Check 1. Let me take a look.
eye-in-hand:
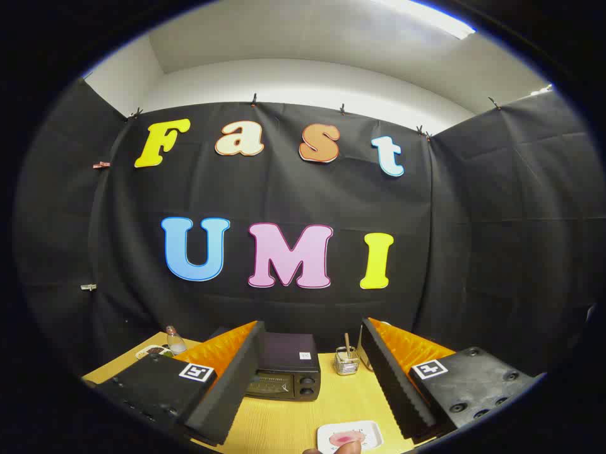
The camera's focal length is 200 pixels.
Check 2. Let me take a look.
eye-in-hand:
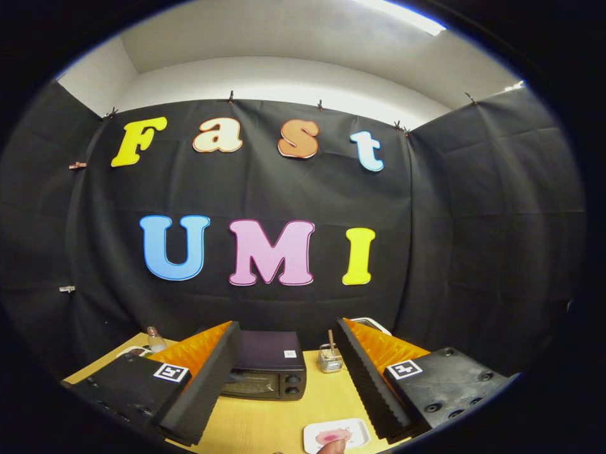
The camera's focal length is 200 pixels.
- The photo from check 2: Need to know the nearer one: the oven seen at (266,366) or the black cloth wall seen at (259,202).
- The oven.
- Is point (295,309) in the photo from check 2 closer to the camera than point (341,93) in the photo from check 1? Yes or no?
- Yes.
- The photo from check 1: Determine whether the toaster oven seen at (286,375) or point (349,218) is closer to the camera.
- The toaster oven seen at (286,375).
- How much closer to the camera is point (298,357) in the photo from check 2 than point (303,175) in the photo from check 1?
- 0.458 meters.
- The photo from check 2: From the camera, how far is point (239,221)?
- Around 0.805 meters.
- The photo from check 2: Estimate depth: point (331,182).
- Around 0.920 meters.
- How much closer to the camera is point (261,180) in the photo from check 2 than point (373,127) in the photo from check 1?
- 0.128 meters.
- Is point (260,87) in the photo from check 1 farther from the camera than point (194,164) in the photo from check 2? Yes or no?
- Yes.
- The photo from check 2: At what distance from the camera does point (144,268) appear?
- Around 0.681 meters.
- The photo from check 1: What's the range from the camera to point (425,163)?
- Around 0.995 meters.
